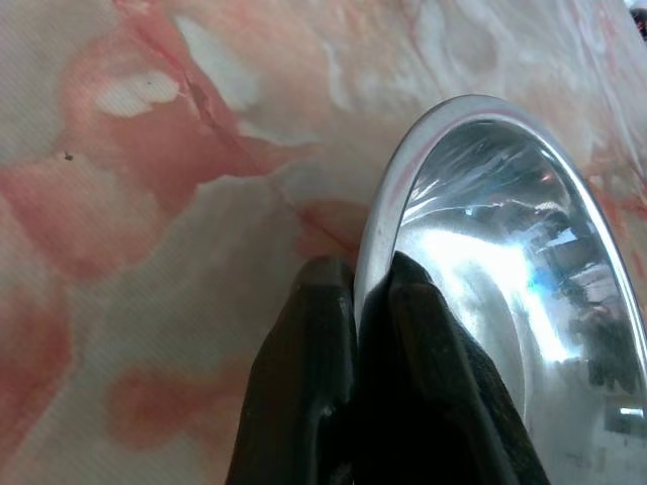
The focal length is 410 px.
**Point [331, 61] nearer to the lens than point [106, 52]? True or false?**
false

**I need the actual distance from point [492, 52] to point [201, 88], not the on-screen one.**
Estimated: 22.4 cm.

**What depth would a depth sensor at the camera report for point [492, 52]?**
That's 27.5 cm.

**How far is point [201, 88] from me, looking through this camera?**
Estimated at 13.3 cm.

**Is the gap between the camera and point [476, 60] smaller than 50 cm? True or false?**
true

**Give an estimate of the distance between point [331, 61] and point [359, 91].**
Around 1.7 cm.

**When you look at this photo, can you tell me which of the two, point [359, 91] or point [22, 275], is positioned farther away from the camera that took it?**
Point [359, 91] lies farther out.

